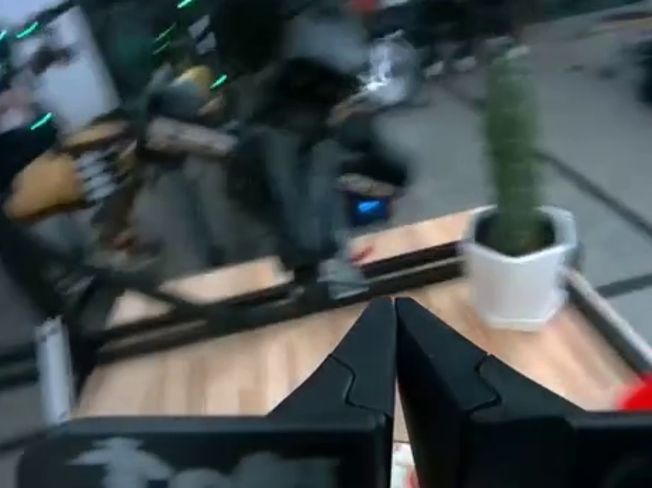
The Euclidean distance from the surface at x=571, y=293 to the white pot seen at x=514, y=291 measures 0.13 meters.
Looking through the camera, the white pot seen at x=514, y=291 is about 0.57 meters away.
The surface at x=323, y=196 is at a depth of 0.29 meters.
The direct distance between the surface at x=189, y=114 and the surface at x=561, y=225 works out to 0.50 meters.
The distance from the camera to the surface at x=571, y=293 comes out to 0.64 meters.
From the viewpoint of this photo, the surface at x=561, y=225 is 0.58 meters away.
